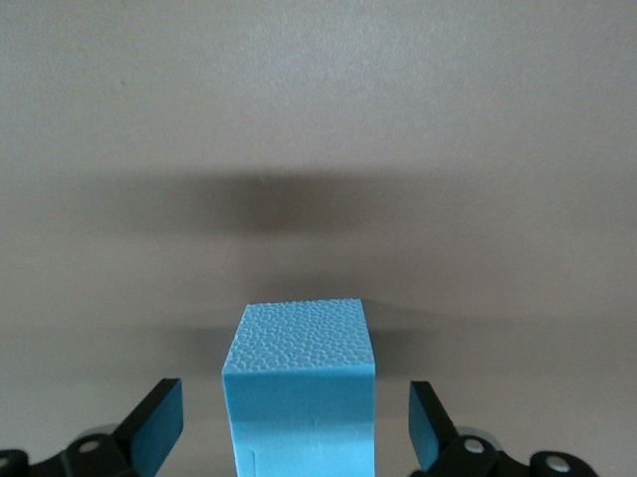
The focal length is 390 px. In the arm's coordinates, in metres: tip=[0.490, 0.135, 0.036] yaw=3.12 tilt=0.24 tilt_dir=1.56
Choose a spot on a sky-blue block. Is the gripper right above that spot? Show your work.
Sky-blue block: at (300, 368)
Spot straight below the gripper: (297, 388)
Error right in the image: about 0.003 m
Error up in the image: about 0.020 m
Image right, in the arm's axes = (cos(yaw), sin(yaw)) = (cos(3.12), sin(3.12)) = (-1.000, 0.022)
Image up, in the arm's axes = (-sin(yaw), cos(yaw)) = (-0.022, -1.000)
Move = error right * image right + error up * image up = 0.003 * (-1.000, 0.022) + 0.020 * (-0.022, -1.000) = (-0.003, -0.020) m
Goal = tip + move = (0.490, 0.135) + (-0.003, -0.020) = (0.487, 0.115) m
Length of the move = sqrt((-0.003)^2 + (-0.020)^2) = 0.02022 m
Lined up (within 0.02 m)? 0.02022 >= 0.02, so no
